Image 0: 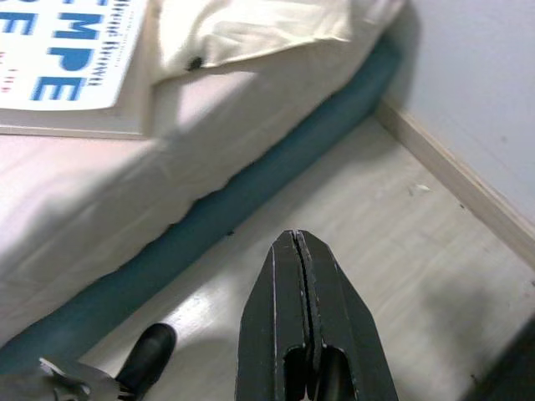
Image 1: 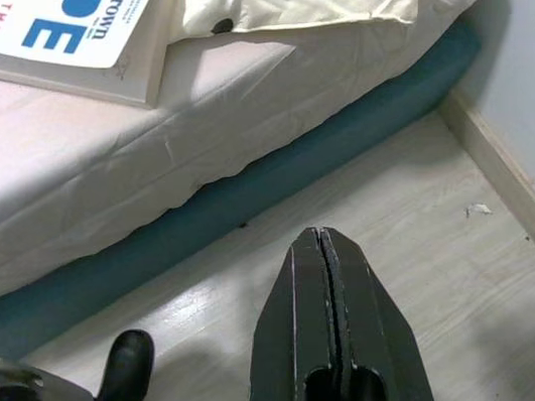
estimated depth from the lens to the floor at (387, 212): 715 millimeters
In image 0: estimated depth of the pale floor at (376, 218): 717 millimeters
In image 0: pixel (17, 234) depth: 322 millimeters
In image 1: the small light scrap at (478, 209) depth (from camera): 701 millimeters
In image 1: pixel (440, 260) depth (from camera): 686 millimeters
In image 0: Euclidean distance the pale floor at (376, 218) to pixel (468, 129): 235 millimeters
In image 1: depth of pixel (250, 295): 691 millimeters
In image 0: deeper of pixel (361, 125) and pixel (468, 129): pixel (361, 125)
